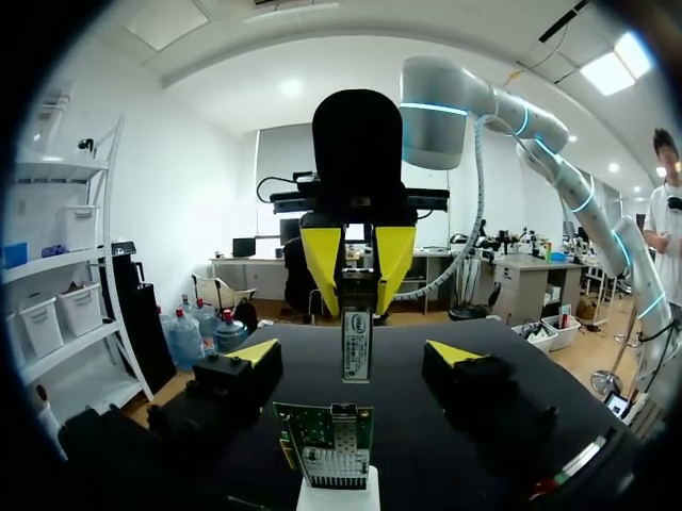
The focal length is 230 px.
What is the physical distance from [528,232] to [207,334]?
3710 millimetres

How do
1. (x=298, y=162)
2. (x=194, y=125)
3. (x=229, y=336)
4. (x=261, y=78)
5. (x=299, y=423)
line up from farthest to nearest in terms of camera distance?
(x=298, y=162) → (x=194, y=125) → (x=261, y=78) → (x=229, y=336) → (x=299, y=423)

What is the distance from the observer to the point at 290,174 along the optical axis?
9.223 feet

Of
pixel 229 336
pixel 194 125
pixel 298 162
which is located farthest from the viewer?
pixel 298 162

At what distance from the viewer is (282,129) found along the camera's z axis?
2717 millimetres

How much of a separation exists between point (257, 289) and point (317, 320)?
46.19 inches

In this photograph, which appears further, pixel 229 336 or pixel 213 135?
pixel 213 135

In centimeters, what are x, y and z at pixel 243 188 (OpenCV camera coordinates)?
(-156.8, -103.7, 287.2)

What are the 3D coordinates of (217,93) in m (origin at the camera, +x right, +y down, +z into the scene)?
(-1.369, -1.715, 1.501)

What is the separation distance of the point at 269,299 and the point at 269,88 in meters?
2.766

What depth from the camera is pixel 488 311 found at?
4.983 ft

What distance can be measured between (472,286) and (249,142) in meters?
3.563

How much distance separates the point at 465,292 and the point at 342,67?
8.724ft

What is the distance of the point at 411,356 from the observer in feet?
1.384

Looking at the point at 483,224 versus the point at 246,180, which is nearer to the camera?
the point at 483,224

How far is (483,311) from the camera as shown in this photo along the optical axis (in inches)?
58.45

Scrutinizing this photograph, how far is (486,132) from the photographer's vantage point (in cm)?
243.4

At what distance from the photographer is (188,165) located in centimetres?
176.5

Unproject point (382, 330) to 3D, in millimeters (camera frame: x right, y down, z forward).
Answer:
(78, 180, 551)

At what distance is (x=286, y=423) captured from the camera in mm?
112

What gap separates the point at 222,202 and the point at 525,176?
434.3cm

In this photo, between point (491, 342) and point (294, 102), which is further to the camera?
point (294, 102)

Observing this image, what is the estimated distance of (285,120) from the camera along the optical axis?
8.292ft
